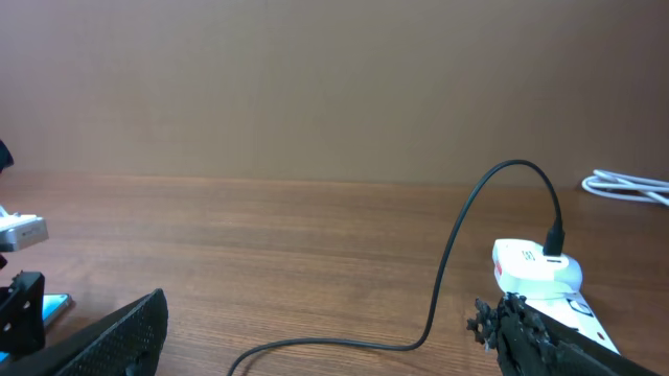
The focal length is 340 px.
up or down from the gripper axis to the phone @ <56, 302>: Down
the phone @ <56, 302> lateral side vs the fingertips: Left
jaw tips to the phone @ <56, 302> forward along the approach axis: 0.202 m
